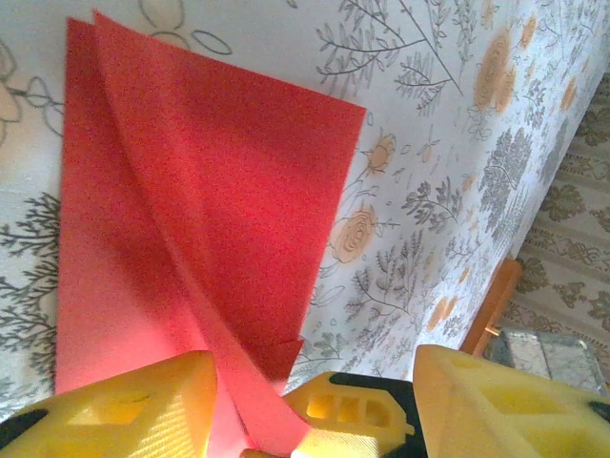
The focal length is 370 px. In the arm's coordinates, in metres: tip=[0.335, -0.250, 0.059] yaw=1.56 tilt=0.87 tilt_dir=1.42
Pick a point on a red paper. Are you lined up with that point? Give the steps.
Red paper: at (206, 166)
Where the gripper would land, going straight down: (218, 297)
Error right in the picture ≈ 0.005 m, ignoring height (the point only appears left of the landing spot because of the viewpoint)
Error up in the picture ≈ 0.042 m
Picture right, in the arm's axes = (cos(yaw), sin(yaw)) = (cos(1.56), sin(1.56)) = (0.011, 1.000)
Picture up, in the arm's axes = (-sin(yaw), cos(yaw)) = (-1.000, 0.011)
Move = error right × picture right + error up × picture up = 0.005 × (0.011, 1.000) + 0.042 × (-1.000, 0.011) = (-0.042, 0.005) m
Goal = tip + move = (0.335, -0.250) + (-0.042, 0.005) = (0.293, -0.245) m
Distance to move = √((-0.042)² + 0.005²) = 0.042 m
Lined up (within 0.02 m)? 0.042 ≥ 0.02, so no
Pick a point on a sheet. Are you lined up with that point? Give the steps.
Sheet: at (475, 90)
Where the gripper would land, going straight down: (218, 297)
Error right in the picture ≈ 0.189 m
Error up in the picture ≈ 0.032 m
Picture right, in the arm's axes = (cos(yaw), sin(yaw)) = (cos(1.56), sin(1.56)) = (0.011, 1.000)
Picture up, in the arm's axes = (-sin(yaw), cos(yaw)) = (-1.000, 0.011)
Move = error right × picture right + error up × picture up = 0.189 × (0.011, 1.000) + 0.032 × (-1.000, 0.011) = (-0.030, 0.189) m
Goal = tip + move = (0.335, -0.250) + (-0.030, 0.189) = (0.305, -0.061) m
Distance to move = √((-0.030)² + 0.189²) = 0.191 m
Lined up (within 0.02 m)? 0.191 ≥ 0.02, so no
